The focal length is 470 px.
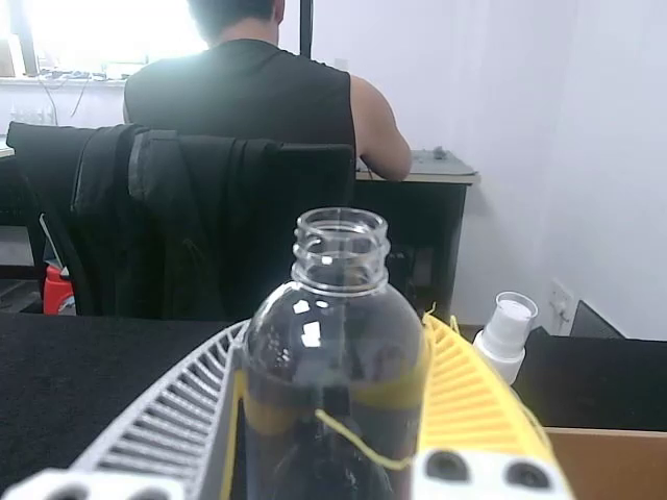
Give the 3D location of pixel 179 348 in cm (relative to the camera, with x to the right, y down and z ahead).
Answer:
(-13.0, 9.6, 43.7)

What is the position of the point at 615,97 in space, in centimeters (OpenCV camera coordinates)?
(80.5, -40.2, 130.1)

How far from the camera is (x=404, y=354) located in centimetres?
10.3

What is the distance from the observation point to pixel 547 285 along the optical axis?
1.699 meters

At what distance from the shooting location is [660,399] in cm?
38.8

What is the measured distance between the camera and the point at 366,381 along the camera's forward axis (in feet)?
0.324

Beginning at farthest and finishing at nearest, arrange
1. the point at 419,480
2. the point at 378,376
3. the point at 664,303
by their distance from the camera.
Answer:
the point at 664,303
the point at 378,376
the point at 419,480

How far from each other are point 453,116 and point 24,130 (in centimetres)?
147.4

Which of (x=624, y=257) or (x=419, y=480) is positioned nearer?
(x=419, y=480)

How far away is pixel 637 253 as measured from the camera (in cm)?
118.2

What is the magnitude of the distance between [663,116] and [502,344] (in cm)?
119.1

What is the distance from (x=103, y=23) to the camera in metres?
1.798

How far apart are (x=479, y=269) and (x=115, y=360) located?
164.7 centimetres

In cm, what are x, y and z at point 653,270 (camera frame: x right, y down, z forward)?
(77.9, 6.2, 111.2)

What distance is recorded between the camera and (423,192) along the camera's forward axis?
1.713 meters

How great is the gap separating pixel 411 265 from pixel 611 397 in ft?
4.669

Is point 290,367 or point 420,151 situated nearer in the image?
point 290,367

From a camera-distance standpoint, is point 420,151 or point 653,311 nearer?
point 653,311

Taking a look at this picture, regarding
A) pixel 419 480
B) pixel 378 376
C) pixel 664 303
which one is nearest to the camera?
pixel 419 480

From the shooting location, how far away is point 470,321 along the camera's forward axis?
191.2cm

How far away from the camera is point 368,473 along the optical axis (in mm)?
102

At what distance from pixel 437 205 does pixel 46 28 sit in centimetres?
164.8

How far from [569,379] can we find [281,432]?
1.280 feet
